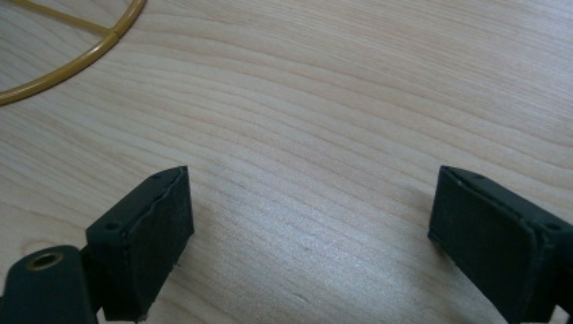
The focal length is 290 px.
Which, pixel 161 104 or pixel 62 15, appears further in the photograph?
pixel 62 15

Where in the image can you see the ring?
(75, 46)

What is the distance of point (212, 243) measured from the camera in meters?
0.102

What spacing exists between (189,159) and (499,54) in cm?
14.5

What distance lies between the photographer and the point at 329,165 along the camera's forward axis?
113 millimetres

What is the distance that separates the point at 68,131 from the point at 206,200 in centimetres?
7.3

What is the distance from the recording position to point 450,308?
8.9 centimetres

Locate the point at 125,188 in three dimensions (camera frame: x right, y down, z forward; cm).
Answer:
(-6.2, 1.0, 11.3)

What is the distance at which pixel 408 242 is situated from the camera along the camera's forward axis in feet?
0.322

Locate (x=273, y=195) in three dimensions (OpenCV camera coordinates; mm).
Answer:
(-5, 12, 108)

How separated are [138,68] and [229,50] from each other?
45 mm

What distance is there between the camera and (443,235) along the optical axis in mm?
86

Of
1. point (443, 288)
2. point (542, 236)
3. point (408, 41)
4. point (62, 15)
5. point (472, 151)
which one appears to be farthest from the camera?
point (62, 15)

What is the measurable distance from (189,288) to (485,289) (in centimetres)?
8.3

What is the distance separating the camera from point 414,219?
101 millimetres

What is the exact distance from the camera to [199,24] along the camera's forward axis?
0.502 ft

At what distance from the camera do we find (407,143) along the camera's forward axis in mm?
115

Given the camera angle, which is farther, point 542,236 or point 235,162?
point 235,162
